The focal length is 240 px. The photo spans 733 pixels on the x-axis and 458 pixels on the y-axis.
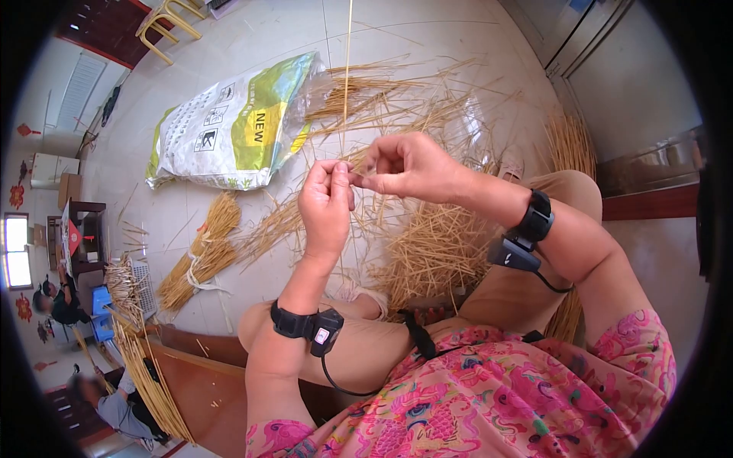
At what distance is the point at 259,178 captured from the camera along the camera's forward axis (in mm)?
701

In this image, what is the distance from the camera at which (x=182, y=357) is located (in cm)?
46.7

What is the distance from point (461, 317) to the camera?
0.446 metres

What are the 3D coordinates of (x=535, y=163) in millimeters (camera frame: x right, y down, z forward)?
(590, -198, 602)

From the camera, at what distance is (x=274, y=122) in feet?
2.249

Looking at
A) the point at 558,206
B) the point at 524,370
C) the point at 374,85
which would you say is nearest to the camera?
the point at 524,370

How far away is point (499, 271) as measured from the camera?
37.5 centimetres

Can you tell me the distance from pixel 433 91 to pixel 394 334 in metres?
0.746

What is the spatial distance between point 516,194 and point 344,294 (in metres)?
0.571

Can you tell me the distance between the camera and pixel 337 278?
71.8 cm

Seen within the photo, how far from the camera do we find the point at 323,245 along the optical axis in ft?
0.907

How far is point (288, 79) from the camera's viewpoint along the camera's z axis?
26.28 inches

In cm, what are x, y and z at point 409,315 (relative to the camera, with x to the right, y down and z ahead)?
(12.0, 21.8, 51.5)

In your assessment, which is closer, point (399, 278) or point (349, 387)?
point (349, 387)

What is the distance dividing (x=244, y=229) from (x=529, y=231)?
85.8 centimetres

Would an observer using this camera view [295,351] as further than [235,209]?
No

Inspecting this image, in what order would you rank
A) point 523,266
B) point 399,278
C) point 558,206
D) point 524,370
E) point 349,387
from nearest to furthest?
point 524,370, point 558,206, point 523,266, point 349,387, point 399,278

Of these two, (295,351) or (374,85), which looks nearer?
(295,351)

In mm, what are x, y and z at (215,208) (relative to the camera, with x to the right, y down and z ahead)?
(-532, -55, 762)

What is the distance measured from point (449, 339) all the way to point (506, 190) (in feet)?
0.906

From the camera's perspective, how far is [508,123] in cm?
64.5

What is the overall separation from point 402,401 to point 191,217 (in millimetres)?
1097

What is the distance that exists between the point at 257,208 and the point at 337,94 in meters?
0.498
